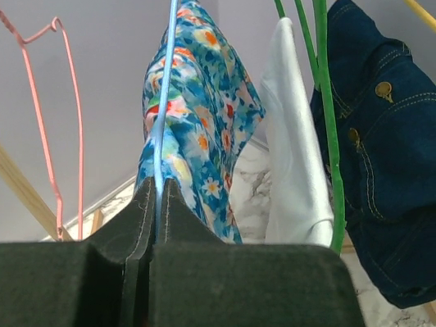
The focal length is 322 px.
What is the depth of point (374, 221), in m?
0.374
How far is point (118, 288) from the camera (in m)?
0.049
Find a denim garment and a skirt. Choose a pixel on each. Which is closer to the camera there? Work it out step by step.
Denim garment: pixel (387, 141), depth ~ 35.5 cm
Skirt: pixel (199, 125), depth ~ 24.8 cm
Comparison: 24.8 < 35.5
Answer: skirt
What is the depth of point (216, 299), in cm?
3.0
